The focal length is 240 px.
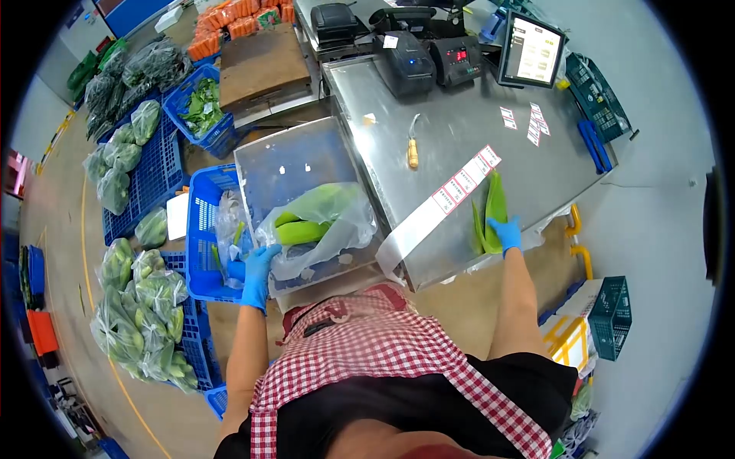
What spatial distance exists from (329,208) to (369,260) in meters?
0.256

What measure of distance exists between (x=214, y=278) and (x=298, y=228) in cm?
89.4

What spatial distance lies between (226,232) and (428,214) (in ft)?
3.719

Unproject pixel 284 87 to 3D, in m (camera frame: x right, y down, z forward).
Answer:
(-0.387, -0.689, 0.965)

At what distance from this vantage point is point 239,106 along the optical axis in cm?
89.5

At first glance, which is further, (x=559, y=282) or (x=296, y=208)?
(x=559, y=282)

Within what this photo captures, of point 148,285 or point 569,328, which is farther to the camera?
point 569,328

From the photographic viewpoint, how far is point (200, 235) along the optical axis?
1.077 meters

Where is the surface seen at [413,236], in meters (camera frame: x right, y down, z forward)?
(0.132, 0.024, 0.607)

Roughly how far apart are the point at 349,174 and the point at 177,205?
1.229m

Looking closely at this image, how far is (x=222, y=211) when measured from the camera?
4.048 ft

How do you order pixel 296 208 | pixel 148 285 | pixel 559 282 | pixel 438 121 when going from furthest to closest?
pixel 559 282 > pixel 148 285 > pixel 438 121 > pixel 296 208

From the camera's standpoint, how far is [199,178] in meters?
1.078

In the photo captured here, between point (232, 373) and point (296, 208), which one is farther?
point (296, 208)

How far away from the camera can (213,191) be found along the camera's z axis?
121.4 cm

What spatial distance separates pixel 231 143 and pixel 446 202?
4.583 ft

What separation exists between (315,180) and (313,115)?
0.775 m

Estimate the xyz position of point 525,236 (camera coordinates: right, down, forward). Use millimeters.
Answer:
(800, 46, 958)

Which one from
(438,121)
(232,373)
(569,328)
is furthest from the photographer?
(569,328)

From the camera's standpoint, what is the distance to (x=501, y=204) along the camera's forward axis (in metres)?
0.604

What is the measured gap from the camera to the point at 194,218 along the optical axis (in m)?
1.020

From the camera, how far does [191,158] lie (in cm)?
136.0

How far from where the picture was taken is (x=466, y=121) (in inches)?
28.19
